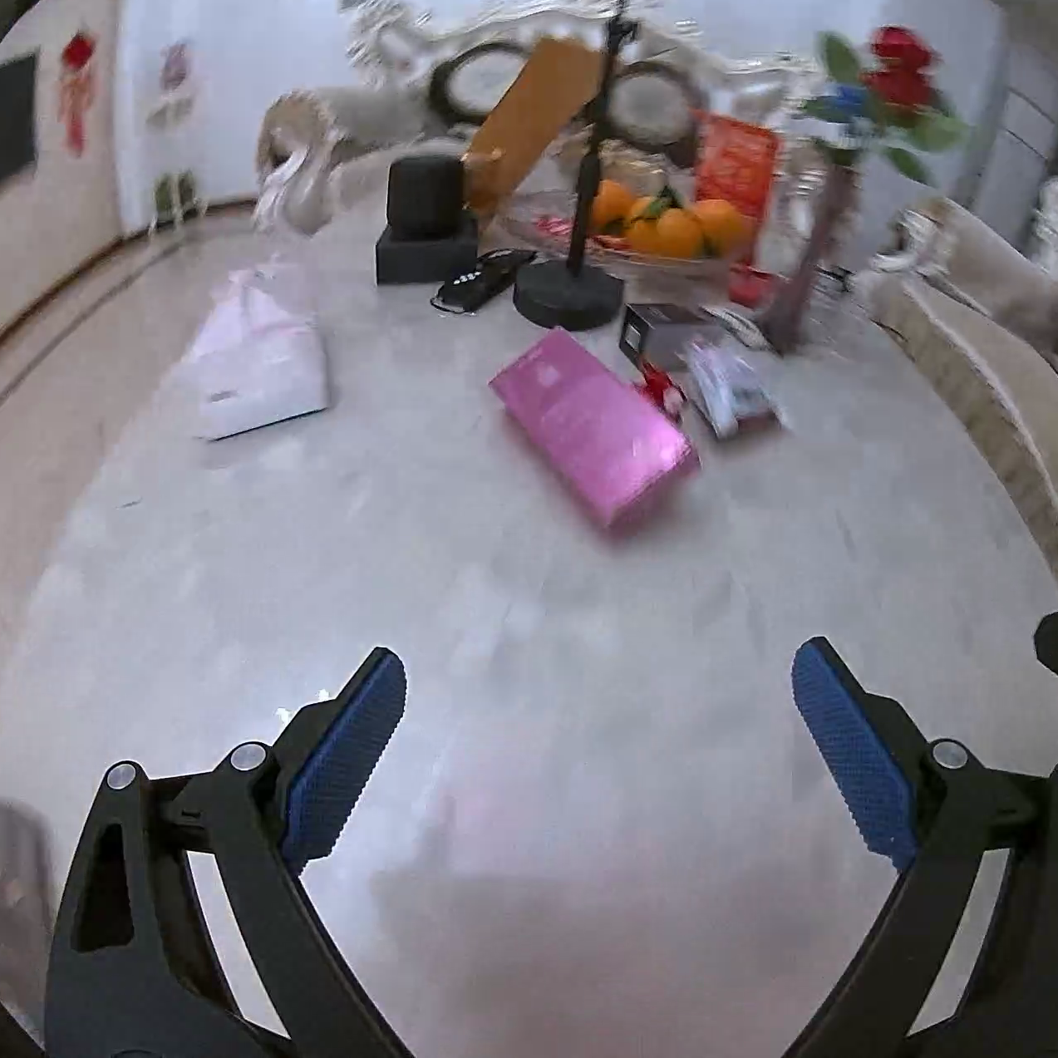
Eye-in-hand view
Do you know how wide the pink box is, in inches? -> 2
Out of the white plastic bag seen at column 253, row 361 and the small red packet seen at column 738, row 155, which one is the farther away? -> small red packet
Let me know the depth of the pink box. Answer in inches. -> 9
